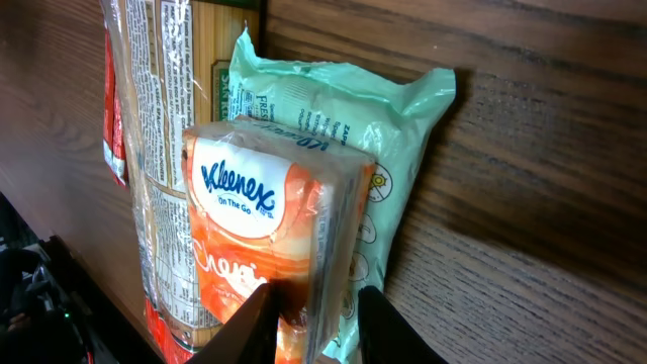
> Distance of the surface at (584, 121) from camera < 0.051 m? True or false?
false
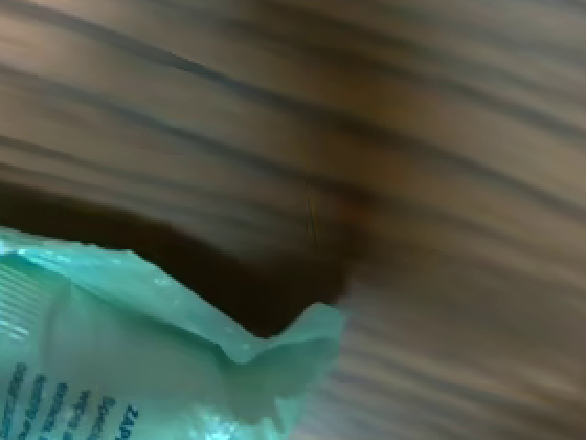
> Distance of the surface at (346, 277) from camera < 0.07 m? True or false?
false
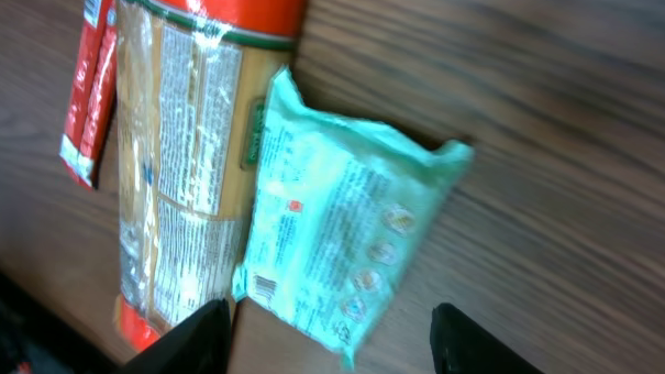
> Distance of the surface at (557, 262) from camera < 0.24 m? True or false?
true
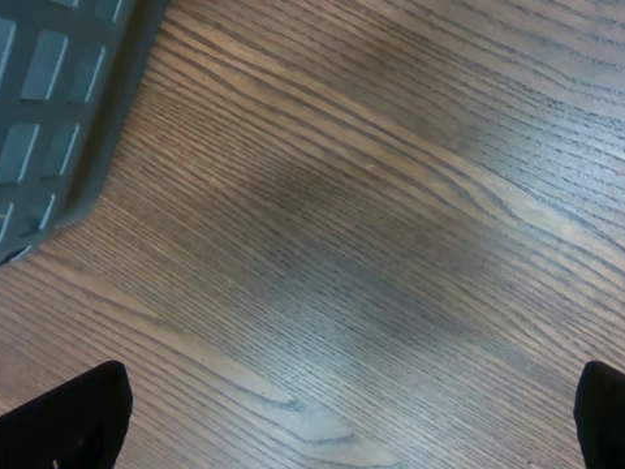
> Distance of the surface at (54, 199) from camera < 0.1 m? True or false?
false
